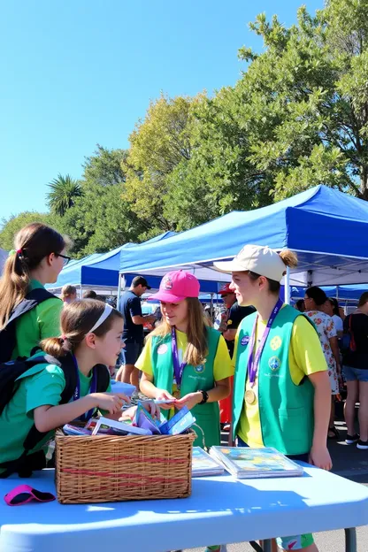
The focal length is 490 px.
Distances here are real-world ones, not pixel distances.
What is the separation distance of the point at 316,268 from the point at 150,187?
21.1m

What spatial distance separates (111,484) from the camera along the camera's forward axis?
1.41m

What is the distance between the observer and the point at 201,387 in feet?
8.33

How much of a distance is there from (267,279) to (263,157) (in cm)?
1341

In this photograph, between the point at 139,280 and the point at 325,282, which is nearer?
the point at 139,280

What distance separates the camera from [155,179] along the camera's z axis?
28609mm

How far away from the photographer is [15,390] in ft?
5.33

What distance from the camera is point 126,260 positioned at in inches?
303

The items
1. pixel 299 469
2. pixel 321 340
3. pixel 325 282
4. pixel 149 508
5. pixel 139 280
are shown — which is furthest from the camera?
pixel 325 282

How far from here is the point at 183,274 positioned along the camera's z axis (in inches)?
105

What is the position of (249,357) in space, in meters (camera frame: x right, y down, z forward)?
(0.31, 0.38, 2.28)

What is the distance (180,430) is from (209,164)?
16.7 meters

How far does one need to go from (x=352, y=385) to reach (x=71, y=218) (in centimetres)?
3605

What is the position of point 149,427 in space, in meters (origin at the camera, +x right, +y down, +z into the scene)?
(-0.11, 0.47, 1.52)

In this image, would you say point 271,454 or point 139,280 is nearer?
point 271,454

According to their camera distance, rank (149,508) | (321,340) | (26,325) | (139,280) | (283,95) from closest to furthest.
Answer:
(149,508) → (26,325) → (321,340) → (139,280) → (283,95)

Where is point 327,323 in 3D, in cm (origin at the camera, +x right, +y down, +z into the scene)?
(178, 59, 606)

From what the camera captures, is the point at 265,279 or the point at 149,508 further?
the point at 265,279

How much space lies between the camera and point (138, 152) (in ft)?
94.5

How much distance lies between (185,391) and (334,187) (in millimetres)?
12388

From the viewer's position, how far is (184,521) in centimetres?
131

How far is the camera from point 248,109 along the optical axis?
51.7 ft

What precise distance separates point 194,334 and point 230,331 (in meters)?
3.23
